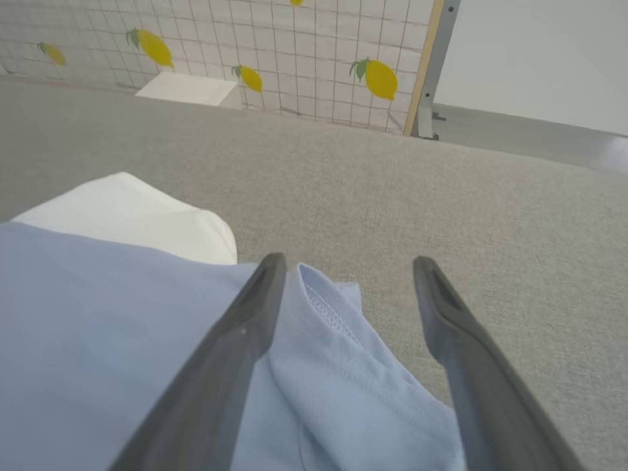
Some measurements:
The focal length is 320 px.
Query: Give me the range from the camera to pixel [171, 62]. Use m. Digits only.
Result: 0.867
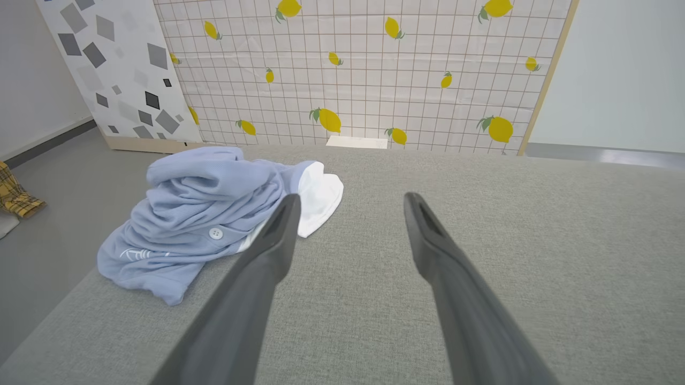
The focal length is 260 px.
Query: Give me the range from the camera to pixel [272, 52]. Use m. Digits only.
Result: 0.848
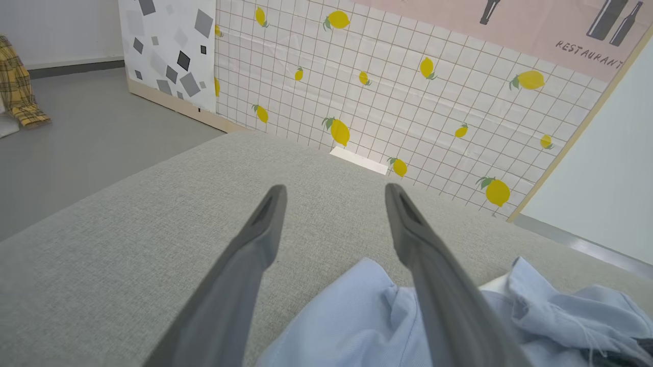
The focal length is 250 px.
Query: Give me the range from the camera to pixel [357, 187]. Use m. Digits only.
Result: 0.367
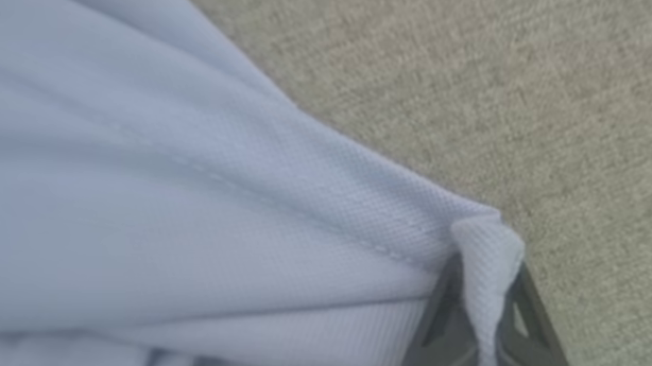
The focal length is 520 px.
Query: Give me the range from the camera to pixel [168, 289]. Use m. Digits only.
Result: 0.102
